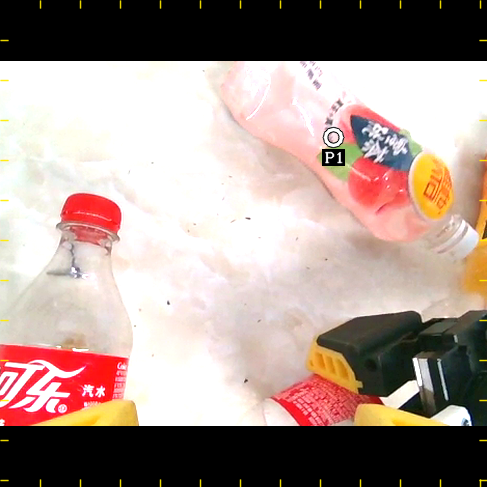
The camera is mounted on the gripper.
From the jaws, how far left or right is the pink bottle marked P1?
I need to move sideways to line up with the pink bottle marked P1, and the move is 5.7 cm right.
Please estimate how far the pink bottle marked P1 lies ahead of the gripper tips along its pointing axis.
The forward offset of the pink bottle marked P1 from the gripper's fingertips along the tool axis is 21.2 cm.
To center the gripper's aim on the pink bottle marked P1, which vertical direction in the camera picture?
In the gripper's camera frame, the direction toward the pink bottle marked P1 is up.
